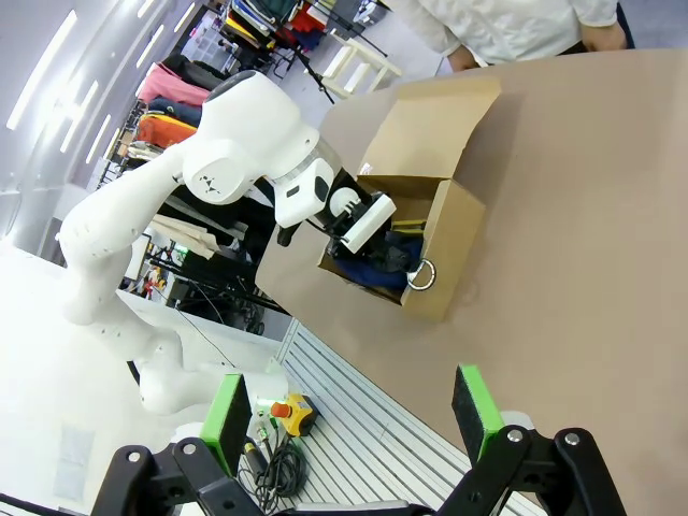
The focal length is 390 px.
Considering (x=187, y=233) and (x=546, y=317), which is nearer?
(x=546, y=317)

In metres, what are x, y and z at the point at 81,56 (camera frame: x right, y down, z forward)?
(-2.796, -2.237, 3.014)

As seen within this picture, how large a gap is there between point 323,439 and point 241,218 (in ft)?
4.924

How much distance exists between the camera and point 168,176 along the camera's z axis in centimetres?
48.7

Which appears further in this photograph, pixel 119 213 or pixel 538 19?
pixel 538 19

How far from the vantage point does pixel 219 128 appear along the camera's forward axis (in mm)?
423

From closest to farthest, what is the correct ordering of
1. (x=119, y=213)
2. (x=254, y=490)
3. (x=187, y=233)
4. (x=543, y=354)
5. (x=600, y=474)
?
(x=600, y=474), (x=543, y=354), (x=119, y=213), (x=254, y=490), (x=187, y=233)

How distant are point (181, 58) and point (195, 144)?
183.1 centimetres

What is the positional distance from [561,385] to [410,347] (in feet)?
0.807

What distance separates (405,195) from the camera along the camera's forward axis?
0.682 meters

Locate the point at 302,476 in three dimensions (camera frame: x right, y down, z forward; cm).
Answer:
(-10.3, 51.5, 86.0)

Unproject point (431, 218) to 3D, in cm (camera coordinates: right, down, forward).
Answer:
(11.4, -6.3, 50.0)

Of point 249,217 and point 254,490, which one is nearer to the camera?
point 254,490

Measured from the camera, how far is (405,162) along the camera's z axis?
1.942ft

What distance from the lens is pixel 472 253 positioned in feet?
1.748

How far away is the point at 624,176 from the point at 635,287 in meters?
0.138

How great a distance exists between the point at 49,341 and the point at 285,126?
171.3 cm

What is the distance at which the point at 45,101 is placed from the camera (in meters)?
2.712

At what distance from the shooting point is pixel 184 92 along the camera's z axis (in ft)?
5.991

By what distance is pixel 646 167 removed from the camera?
0.346 metres

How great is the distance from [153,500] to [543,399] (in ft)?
1.326

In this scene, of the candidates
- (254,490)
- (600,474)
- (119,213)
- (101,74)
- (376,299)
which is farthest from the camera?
(101,74)

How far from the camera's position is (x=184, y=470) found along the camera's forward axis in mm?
94
